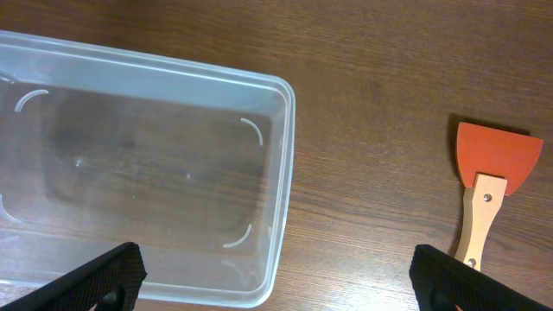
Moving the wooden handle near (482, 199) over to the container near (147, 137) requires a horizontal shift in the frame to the left.
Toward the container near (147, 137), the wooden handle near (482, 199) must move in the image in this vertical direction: up.
